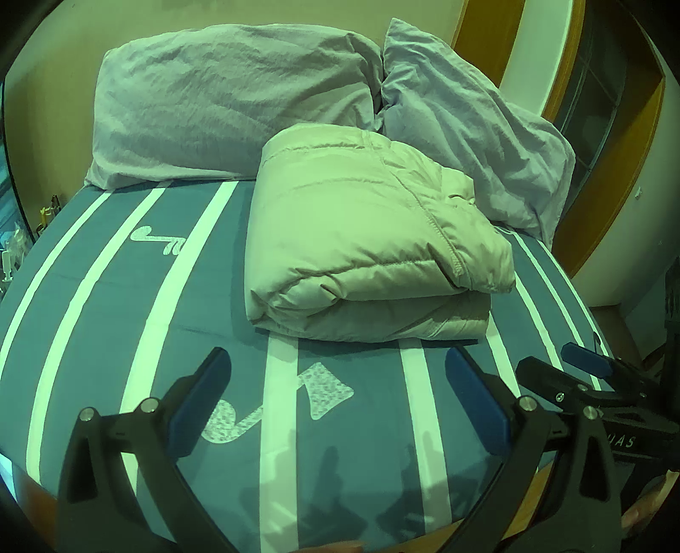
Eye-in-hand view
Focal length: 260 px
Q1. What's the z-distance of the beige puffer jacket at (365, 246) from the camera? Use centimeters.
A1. Around 18.3 centimeters.

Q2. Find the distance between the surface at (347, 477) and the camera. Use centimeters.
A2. I'd say 16.1 centimeters.

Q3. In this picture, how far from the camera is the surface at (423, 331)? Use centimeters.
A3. It's roughly 24.8 centimeters from the lens.

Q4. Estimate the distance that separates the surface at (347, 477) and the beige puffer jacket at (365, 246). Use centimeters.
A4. Straight line: 18.0 centimeters.

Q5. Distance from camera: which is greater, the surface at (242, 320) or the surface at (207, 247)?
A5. The surface at (207, 247), by depth.

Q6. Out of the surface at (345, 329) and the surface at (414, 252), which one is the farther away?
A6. The surface at (345, 329) is the farther one.

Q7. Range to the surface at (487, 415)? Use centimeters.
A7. It's roughly 7.2 centimeters from the lens.

